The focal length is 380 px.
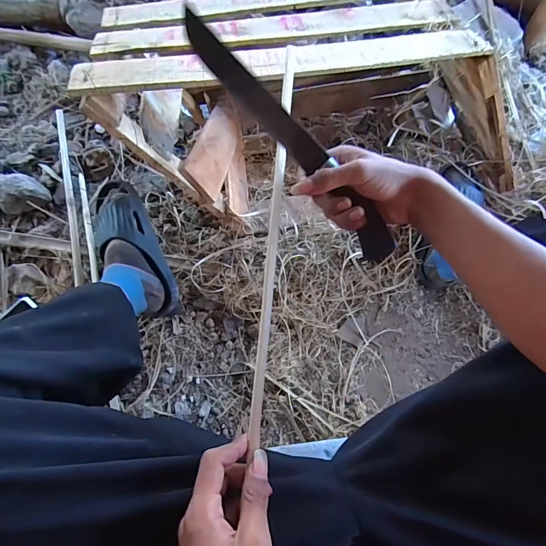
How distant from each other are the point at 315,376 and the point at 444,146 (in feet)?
2.057

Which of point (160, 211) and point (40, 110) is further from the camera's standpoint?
point (40, 110)

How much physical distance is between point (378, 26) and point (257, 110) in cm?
40.3

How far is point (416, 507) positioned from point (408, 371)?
39.4 cm

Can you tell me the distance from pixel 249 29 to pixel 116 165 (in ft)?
1.424

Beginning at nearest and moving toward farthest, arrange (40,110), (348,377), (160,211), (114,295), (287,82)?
(287,82) < (114,295) < (348,377) < (160,211) < (40,110)

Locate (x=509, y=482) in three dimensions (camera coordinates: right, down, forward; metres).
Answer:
(0.209, 0.185, 0.333)

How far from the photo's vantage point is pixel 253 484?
28.6cm

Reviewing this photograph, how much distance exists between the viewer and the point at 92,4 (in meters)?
1.113

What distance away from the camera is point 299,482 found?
340mm

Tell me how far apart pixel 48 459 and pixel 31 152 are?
82.6cm

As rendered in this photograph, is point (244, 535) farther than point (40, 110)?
No

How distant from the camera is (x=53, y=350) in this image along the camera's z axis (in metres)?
0.384

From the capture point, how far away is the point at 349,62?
0.547m

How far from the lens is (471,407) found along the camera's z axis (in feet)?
1.165

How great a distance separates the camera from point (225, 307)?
2.367 ft

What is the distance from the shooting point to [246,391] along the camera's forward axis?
0.658m

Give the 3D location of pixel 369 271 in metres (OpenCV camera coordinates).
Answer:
(0.198, -0.003, 0.777)

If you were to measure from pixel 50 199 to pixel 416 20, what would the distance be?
789 mm

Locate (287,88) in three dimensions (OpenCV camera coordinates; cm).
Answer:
(1.7, -21.9, 44.7)

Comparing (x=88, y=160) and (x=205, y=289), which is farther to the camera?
(x=88, y=160)

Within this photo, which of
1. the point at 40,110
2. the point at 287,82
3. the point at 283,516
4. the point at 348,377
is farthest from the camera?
the point at 40,110

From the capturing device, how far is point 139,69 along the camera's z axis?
1.768 feet
